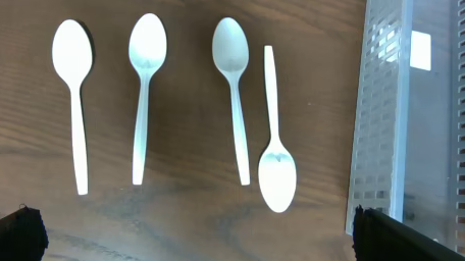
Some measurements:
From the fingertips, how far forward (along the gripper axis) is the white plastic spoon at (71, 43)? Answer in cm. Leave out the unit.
25.0
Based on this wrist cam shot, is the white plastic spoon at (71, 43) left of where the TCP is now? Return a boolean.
True
